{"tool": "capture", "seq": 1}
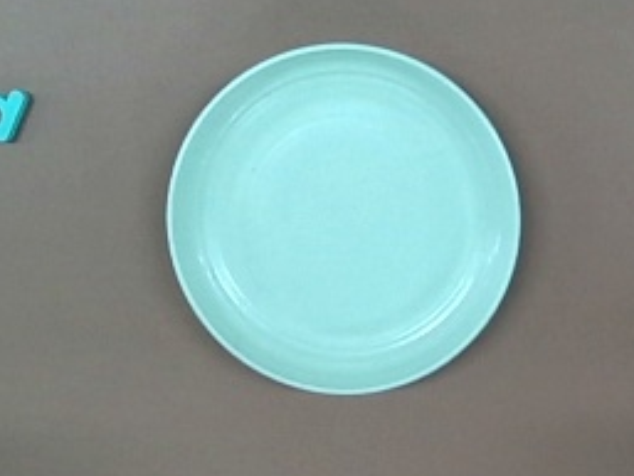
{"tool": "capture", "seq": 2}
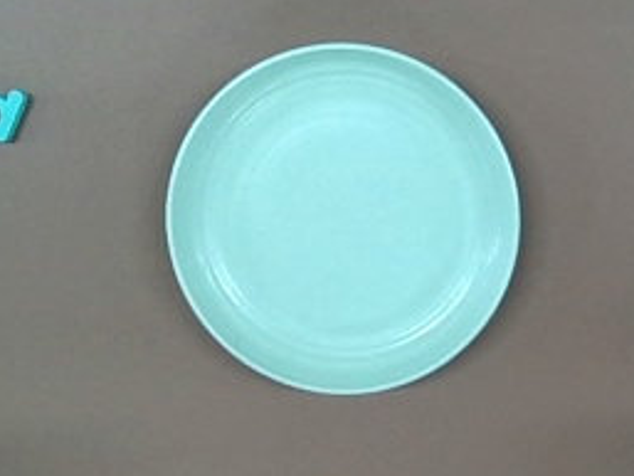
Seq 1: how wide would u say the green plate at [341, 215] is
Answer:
19.9 centimeters
